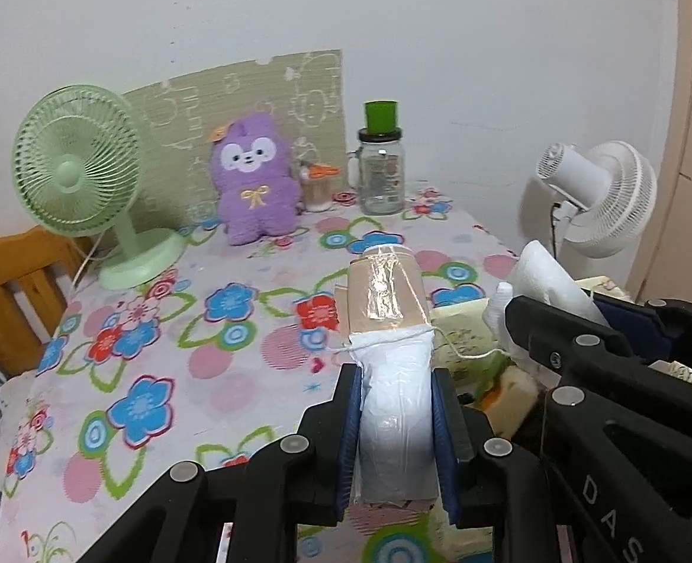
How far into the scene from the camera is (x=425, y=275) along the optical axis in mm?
453

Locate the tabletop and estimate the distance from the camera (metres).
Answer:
(193,342), 0.394 metres

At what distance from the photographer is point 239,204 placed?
0.55 metres

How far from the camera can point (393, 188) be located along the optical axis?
578 mm

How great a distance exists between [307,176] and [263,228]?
0.12 m

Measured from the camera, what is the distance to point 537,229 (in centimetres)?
89.6

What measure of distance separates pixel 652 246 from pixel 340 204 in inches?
43.59

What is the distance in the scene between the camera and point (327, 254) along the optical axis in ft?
1.70

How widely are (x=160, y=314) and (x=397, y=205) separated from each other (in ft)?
1.33

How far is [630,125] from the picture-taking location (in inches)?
29.81

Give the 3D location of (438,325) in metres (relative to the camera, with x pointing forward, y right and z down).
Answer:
(0.251, 0.065, 0.031)

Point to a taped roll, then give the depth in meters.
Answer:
[388, 307], 0.129 meters

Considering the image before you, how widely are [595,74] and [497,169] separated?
40.4 centimetres

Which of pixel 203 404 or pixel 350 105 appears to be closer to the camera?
pixel 203 404

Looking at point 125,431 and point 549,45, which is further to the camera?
point 549,45

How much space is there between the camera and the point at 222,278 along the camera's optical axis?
0.50m

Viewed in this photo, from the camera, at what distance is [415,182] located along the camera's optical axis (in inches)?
28.28

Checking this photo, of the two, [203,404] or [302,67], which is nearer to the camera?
[203,404]

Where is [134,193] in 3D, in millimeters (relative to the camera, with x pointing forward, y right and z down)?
(442, -302, -121)
